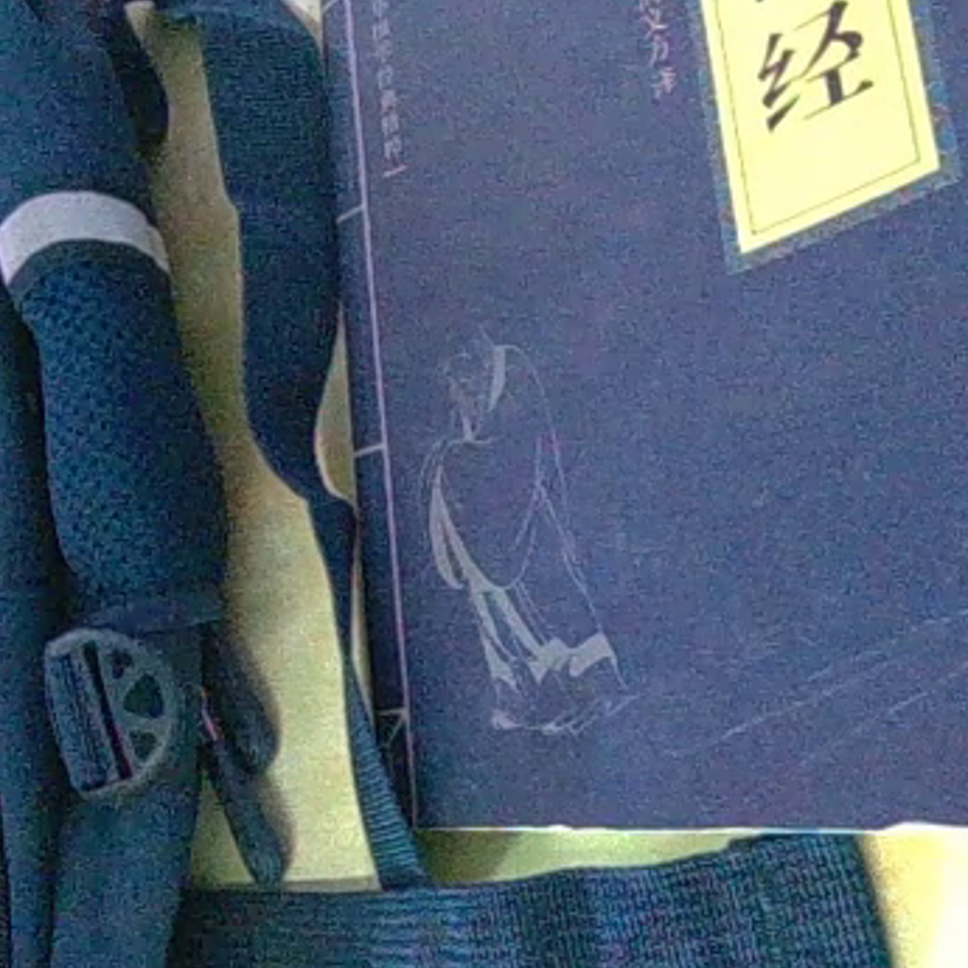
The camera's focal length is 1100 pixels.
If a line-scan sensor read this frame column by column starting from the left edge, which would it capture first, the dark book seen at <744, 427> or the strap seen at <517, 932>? the strap
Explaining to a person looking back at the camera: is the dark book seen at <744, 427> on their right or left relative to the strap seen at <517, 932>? left
